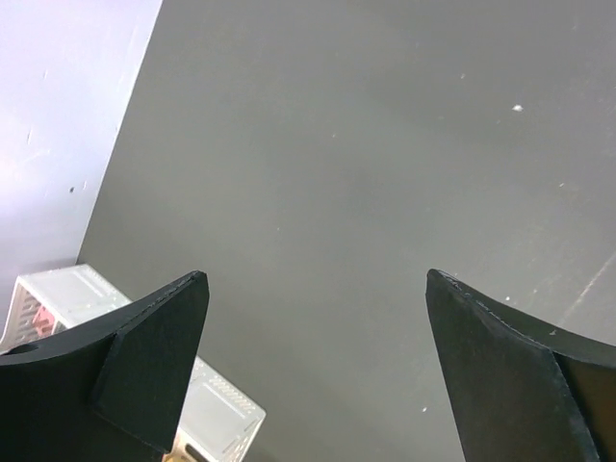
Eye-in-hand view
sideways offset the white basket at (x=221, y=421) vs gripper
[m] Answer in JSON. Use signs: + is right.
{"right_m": -0.095}
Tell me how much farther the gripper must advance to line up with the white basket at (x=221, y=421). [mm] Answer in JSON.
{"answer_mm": 16}
